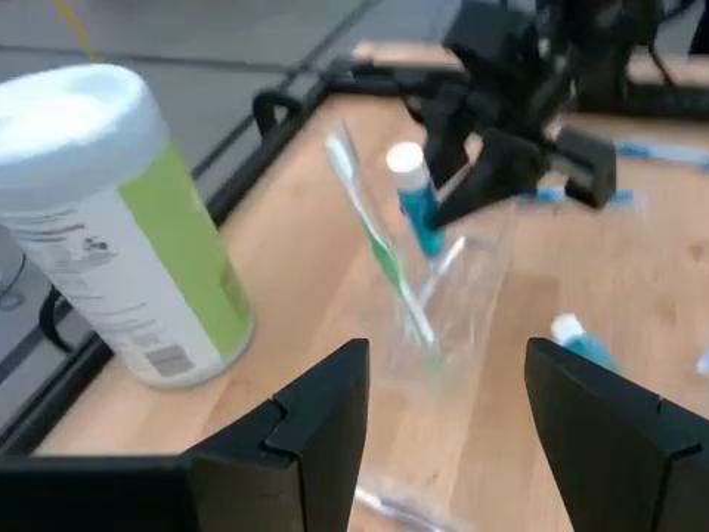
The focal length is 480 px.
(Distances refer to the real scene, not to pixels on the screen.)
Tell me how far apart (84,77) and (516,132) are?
258 millimetres

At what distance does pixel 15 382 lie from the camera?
1.543 metres

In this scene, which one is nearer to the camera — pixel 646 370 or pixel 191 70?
pixel 646 370

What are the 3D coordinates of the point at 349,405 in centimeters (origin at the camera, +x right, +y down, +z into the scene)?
(-0.1, 2.4, 8.3)

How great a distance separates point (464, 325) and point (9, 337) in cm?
179.5

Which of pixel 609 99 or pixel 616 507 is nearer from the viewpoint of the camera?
pixel 616 507

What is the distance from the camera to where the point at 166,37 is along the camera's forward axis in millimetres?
3385

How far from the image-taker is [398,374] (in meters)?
0.363

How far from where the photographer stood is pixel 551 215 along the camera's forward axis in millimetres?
458

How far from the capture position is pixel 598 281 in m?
0.392

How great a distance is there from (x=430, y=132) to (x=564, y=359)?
10.70 inches

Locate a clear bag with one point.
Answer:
(451, 302)

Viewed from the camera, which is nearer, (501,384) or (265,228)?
(501,384)

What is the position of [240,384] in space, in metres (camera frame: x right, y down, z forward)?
(-0.088, 0.092, 0.380)

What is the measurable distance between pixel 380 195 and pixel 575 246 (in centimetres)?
20.7

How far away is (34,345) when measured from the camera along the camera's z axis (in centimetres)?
162.4

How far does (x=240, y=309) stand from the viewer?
0.386m

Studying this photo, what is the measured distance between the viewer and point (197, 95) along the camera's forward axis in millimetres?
2727

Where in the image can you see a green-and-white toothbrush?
(374, 235)
